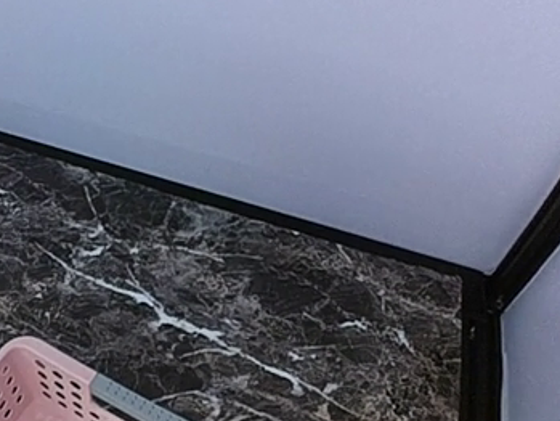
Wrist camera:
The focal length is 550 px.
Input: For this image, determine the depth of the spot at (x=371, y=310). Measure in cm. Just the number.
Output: 52.0
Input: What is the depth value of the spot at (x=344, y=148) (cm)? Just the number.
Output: 53.4
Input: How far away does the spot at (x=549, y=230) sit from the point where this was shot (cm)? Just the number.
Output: 52.0
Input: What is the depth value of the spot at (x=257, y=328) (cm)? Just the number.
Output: 47.9
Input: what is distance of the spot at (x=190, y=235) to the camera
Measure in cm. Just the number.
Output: 53.6
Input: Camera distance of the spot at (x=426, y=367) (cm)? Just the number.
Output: 48.7
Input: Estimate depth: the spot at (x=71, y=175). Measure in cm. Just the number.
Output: 55.5
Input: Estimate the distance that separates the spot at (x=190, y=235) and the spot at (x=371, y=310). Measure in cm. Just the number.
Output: 19.2
